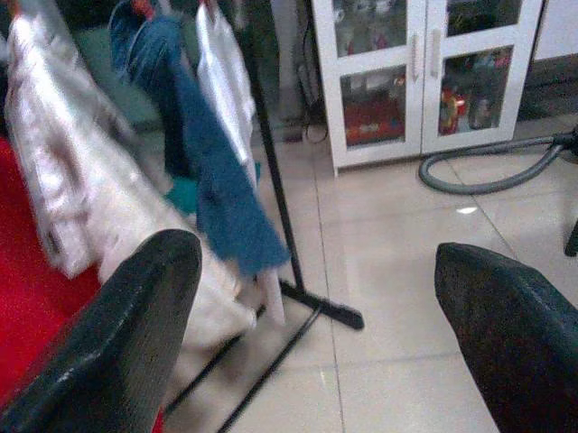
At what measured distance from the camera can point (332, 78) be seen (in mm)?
1276

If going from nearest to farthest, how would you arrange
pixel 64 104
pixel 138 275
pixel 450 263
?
pixel 138 275, pixel 450 263, pixel 64 104

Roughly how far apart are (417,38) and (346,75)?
9.87 inches

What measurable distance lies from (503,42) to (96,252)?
131.7cm

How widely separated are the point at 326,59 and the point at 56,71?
1.00m

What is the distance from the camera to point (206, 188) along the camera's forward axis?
1.682 feet

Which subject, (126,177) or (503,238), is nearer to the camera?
(126,177)

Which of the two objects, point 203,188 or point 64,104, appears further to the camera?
point 203,188

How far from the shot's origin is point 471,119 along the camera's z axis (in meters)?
1.34

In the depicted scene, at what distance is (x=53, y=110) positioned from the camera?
1.240 ft

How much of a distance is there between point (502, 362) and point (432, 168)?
145.3 cm

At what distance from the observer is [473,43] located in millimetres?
1178

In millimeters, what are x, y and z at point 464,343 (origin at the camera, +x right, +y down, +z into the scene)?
(41, 30, 86)

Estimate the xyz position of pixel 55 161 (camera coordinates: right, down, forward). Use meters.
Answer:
(-0.258, -0.059, 0.397)

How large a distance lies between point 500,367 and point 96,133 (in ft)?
1.43

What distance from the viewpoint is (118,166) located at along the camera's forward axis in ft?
1.34

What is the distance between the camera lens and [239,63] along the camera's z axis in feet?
2.00

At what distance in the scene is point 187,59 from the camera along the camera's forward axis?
17.94 inches

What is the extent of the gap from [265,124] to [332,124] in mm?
697

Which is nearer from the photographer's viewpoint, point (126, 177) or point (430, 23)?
point (126, 177)

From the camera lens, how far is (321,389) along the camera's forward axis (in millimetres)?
826

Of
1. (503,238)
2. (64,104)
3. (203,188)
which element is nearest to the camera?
(64,104)

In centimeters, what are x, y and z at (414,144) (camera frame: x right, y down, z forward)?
(46.9, -27.3, 140.6)
